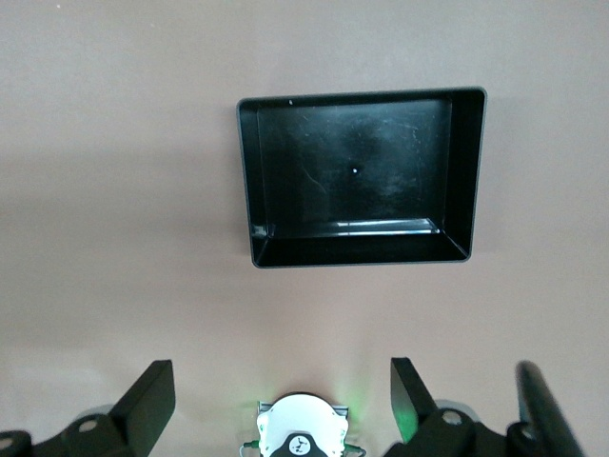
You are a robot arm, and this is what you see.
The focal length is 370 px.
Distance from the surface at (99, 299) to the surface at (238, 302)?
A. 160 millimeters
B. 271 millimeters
B
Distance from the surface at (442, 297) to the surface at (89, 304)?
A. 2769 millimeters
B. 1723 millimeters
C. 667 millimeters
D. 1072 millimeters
C
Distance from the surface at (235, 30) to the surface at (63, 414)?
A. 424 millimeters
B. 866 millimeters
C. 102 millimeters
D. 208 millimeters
B
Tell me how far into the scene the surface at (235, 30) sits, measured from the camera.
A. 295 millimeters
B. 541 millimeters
B
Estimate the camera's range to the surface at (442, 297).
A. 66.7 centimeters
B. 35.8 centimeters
A
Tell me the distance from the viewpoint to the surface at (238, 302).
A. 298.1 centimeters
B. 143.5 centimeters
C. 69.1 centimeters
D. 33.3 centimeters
C
